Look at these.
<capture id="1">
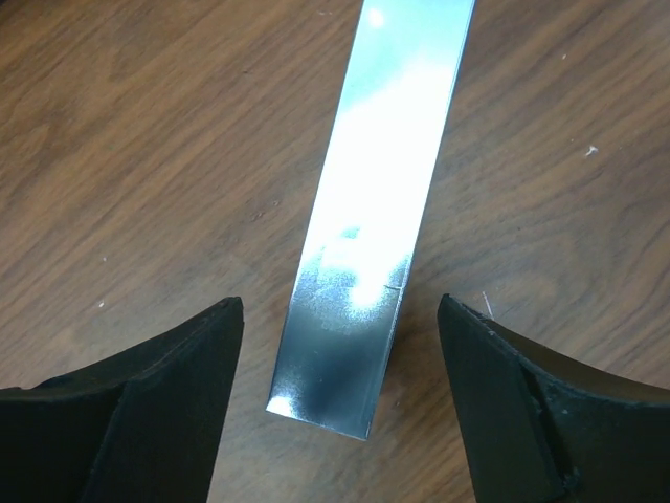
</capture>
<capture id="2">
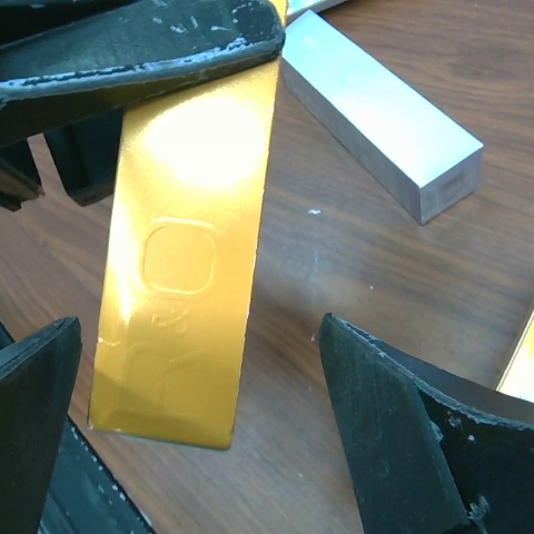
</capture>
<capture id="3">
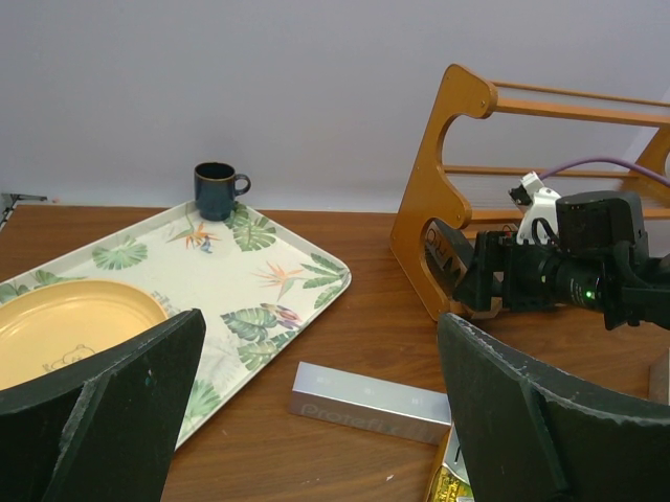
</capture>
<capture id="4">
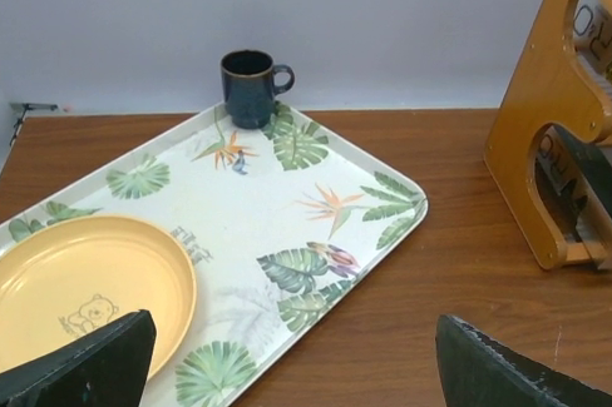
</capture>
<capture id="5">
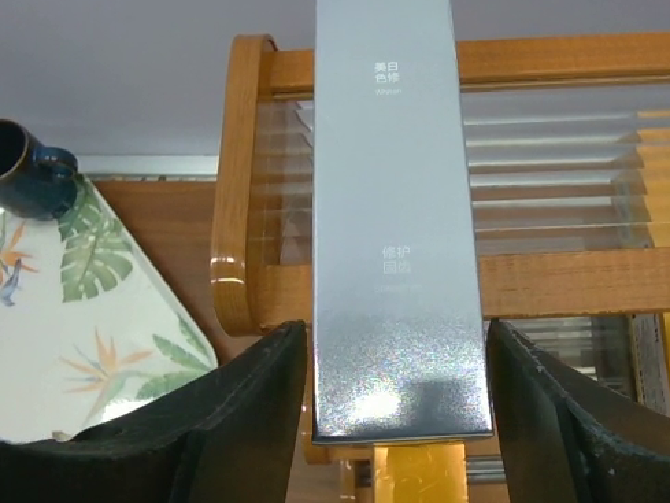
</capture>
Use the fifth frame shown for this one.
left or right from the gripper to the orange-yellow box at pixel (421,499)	Right.
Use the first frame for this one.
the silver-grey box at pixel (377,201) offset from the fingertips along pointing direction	2 centimeters.
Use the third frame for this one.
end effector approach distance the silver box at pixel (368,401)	9 centimeters.
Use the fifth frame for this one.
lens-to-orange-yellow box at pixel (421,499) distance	23 centimeters.
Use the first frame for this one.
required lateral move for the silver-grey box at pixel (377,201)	Right.
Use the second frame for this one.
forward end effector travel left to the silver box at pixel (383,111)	15 centimeters.
